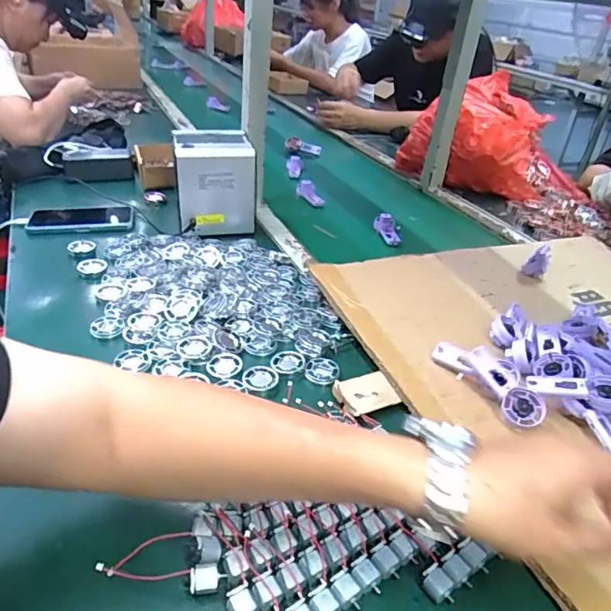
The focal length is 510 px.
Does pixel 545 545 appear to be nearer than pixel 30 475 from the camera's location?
Yes

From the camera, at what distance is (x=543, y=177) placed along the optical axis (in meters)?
1.272

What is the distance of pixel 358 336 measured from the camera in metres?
0.615

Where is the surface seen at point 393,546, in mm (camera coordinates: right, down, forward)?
(69, 189, 402)

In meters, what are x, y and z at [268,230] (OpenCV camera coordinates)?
(-0.067, -0.136, 0.932)

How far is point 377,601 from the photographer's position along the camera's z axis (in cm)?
37.5

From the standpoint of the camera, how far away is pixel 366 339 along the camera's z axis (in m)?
0.605

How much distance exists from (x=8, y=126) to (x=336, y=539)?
120.4 cm

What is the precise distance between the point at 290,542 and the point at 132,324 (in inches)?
13.41

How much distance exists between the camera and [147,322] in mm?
627

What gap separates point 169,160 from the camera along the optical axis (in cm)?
108.0

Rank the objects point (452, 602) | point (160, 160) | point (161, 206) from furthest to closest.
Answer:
1. point (160, 160)
2. point (161, 206)
3. point (452, 602)

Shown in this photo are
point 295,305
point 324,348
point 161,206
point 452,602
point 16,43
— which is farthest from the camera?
point 16,43

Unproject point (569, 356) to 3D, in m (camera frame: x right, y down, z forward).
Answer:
(0.295, 0.057, 0.572)

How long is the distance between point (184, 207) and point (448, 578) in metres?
0.648

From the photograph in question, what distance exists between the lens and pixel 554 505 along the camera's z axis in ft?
1.050

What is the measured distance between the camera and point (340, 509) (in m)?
0.422

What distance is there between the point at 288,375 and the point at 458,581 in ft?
0.864

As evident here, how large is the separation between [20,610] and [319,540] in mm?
218

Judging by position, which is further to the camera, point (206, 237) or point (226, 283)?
point (206, 237)

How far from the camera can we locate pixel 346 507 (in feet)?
1.388

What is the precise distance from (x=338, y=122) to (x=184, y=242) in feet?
3.122

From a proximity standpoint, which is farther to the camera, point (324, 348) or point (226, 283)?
point (226, 283)
